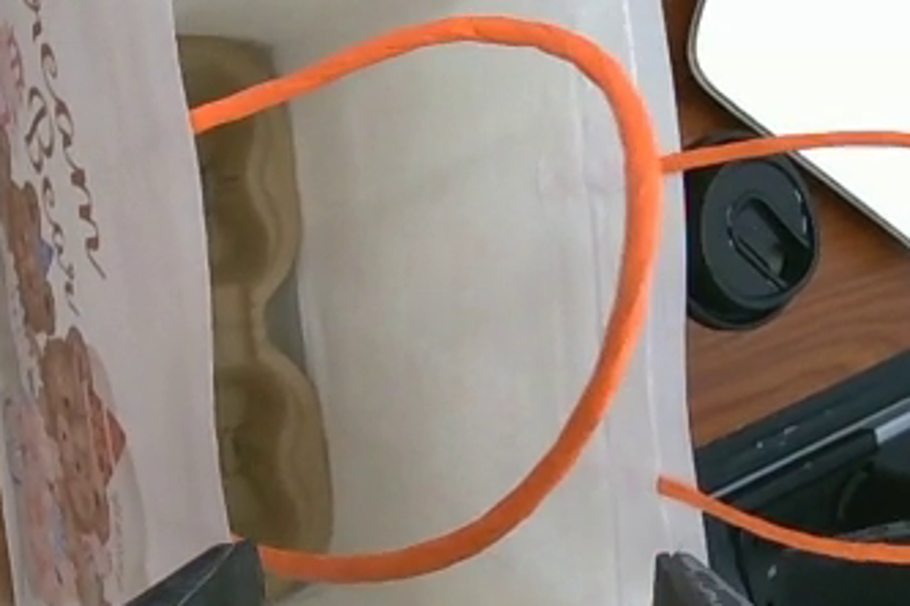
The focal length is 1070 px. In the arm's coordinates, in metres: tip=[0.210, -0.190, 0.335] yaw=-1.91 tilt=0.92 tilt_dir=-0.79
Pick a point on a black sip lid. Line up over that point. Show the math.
Black sip lid: pixel (752, 225)
Spot straight below the gripper: (76, 413)
Error right in the picture ≈ 0.270 m
Error up in the picture ≈ 0.082 m
Picture right, in the arm's axes = (cos(yaw), sin(yaw)) = (cos(-1.91), sin(-1.91)) = (-0.333, -0.943)
Picture up, in the arm's axes = (-sin(yaw), cos(yaw)) = (0.943, -0.333)
Move = error right · picture right + error up · picture up = 0.270 · (-0.333, -0.943) + 0.082 · (0.943, -0.333) = (-0.013, -0.282) m
Goal = tip + move = (0.210, -0.190) + (-0.013, -0.282) = (0.197, -0.472) m
Length of the move = √((-0.013)² + (-0.282)²) = 0.282 m
Lined up before the move (within 0.02 m)? 0.282 ≥ 0.02, so no
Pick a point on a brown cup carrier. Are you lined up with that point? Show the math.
Brown cup carrier: pixel (266, 399)
Spot straight below the gripper: (76, 413)
Error right in the picture ≈ 0.065 m
Error up in the picture ≈ 0.006 m
Picture right, in the arm's axes = (cos(yaw), sin(yaw)) = (cos(-1.91), sin(-1.91)) = (-0.333, -0.943)
Picture up, in the arm's axes = (-sin(yaw), cos(yaw)) = (0.943, -0.333)
Move = error right · picture right + error up · picture up = 0.065 · (-0.333, -0.943) + 0.006 · (0.943, -0.333) = (-0.016, -0.063) m
Goal = tip + move = (0.210, -0.190) + (-0.016, -0.063) = (0.194, -0.253) m
Length of the move = √((-0.016)² + (-0.063)²) = 0.065 m
Lined up (within 0.02 m)? 0.065 ≥ 0.02, so no
